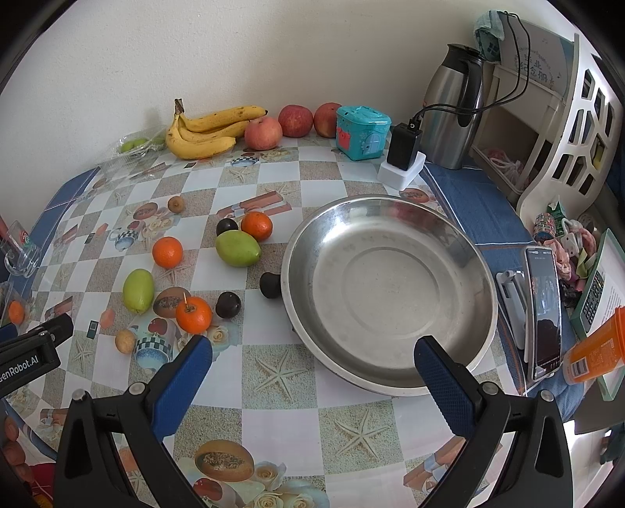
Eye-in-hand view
camera to the surface at (336, 173) distance pls
a: 0.366 meters b: 1.041 meters c: 0.519 meters d: 0.735 meters
a

What's the z-distance of the surface at (211, 448) from the camera?
a: 0.045 meters b: 0.082 meters c: 0.150 meters d: 0.275 meters
c

Estimate how far the steel bowl at (480, 312) lies from the surface at (336, 173) in the physical scene.
a: 0.292 meters b: 0.579 meters
a

